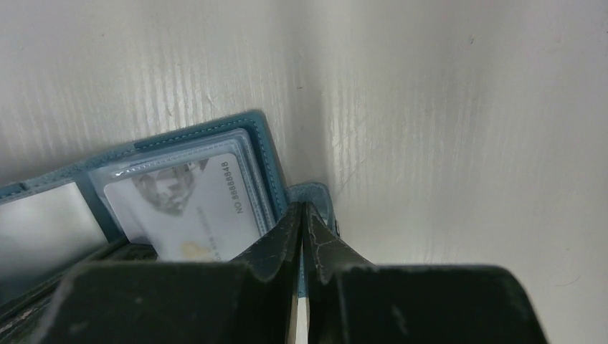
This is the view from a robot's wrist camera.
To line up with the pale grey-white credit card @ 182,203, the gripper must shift left.
